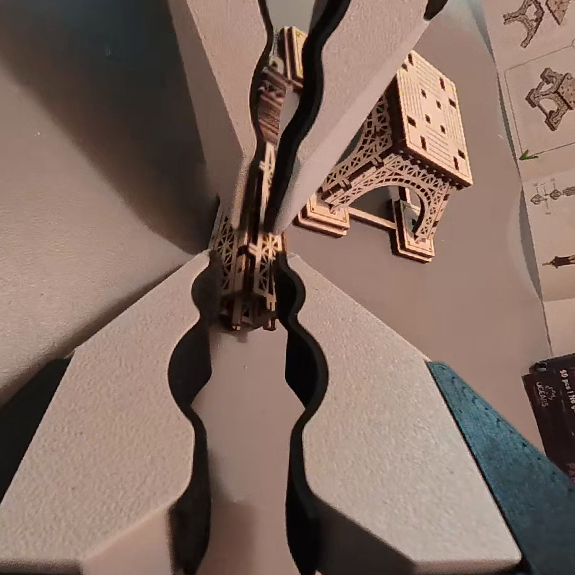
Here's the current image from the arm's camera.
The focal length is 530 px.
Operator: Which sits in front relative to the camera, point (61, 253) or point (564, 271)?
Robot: point (61, 253)
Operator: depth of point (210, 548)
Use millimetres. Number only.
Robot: 138
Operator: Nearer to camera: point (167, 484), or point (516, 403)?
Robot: point (167, 484)
